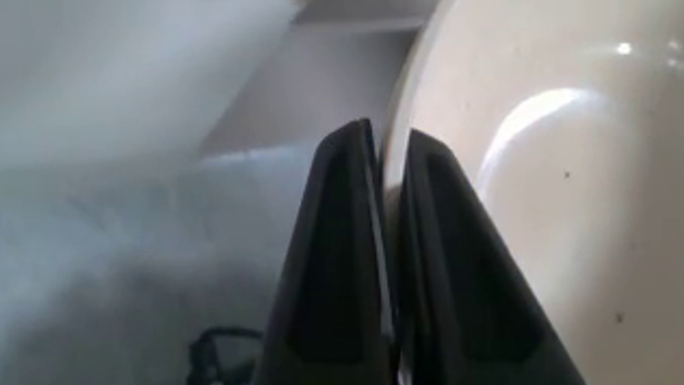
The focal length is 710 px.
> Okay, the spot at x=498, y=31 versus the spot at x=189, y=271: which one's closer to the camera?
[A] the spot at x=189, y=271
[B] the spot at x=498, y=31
B
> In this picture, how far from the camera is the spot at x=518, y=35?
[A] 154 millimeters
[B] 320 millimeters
A
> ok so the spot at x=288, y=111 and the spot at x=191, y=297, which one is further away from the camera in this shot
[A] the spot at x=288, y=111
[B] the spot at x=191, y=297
B
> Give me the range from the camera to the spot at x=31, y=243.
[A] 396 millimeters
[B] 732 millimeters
B
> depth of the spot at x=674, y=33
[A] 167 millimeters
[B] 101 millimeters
A
